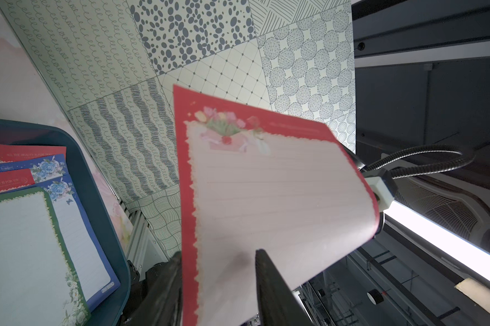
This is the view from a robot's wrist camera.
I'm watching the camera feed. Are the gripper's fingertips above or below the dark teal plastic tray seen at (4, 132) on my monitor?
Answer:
below
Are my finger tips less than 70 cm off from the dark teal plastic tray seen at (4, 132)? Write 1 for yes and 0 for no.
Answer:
1
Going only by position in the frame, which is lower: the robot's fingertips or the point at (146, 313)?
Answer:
the point at (146, 313)
